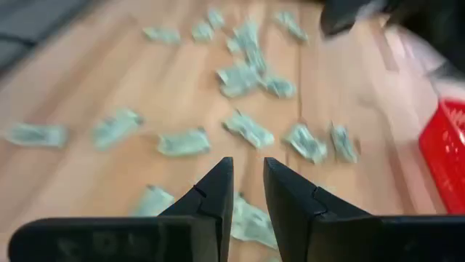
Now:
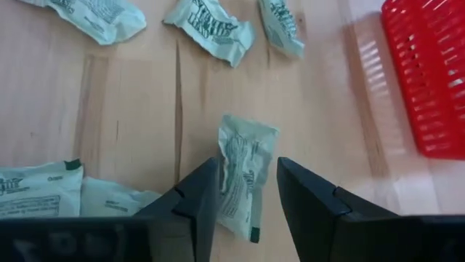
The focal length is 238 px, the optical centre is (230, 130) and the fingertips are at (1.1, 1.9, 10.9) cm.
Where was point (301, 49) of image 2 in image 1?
[355, 158]
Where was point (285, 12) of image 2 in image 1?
[346, 138]
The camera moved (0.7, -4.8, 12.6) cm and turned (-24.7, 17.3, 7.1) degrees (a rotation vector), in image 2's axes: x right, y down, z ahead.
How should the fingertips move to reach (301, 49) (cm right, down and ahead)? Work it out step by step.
In image 1: (355, 158)
Lens distortion: small
Corrected for the turn = (355, 158) rotated by (24.7, -17.3, -7.1) degrees = (273, 44)
Disparity in x = 273 − 301 = -28 px
Pixels from centre = 273 − 230 = 43 px
Depth = (focal length × move right − pixels from centre × move ahead) ÷ disparity = (238 × 0.7 − 43 × 12.6) ÷ (-28) = (166.6 − 541.8) ÷ (-28) = -375.2 ÷ (-28) = 13.4 cm
Right of the camera = (x − centre x) × depth ÷ focal length = (301 − 230) × 13.4 ÷ 238 = 4.0 cm
Down from the camera = (y − centre y) × depth ÷ focal length = (49 − 130) × 13.4 ÷ 238 = -4.6 cm
From the fingertips = (right, down, depth) − fingertips = (4.0, -4.6, 13.4) − (1.1, 1.9, 10.9) = (2.9, -6.5, 2.5) cm
Between the fingers? no
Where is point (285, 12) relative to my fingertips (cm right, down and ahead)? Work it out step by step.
In image 1: (346, 138)
Lens distortion: small
Corrected for the turn = (346, 138) rotated by (24.7, -17.3, -7.1) degrees = (266, 24)
Disparity in x = 266 − 285 = -19 px
Pixels from centre = 266 − 230 = 36 px
Depth = (focal length × move right − pixels from centre × move ahead) ÷ disparity = (238 × 0.7 − 36 × 12.6) ÷ (-19) = (166.6 − 453.6) ÷ (-19) = -287 ÷ (-19) = 15.1 cm
Right of the camera = (x − centre x) × depth ÷ focal length = (285 − 230) × 15.1 ÷ 238 = 3.5 cm
Down from the camera = (y − centre y) × depth ÷ focal length = (12 − 130) × 15.1 ÷ 238 = -7.5 cm
From the fingertips = (right, down, depth) − fingertips = (3.5, -7.5, 15.1) − (1.1, 1.9, 10.9) = (2.4, -9.4, 4.2) cm
Between the fingers? no
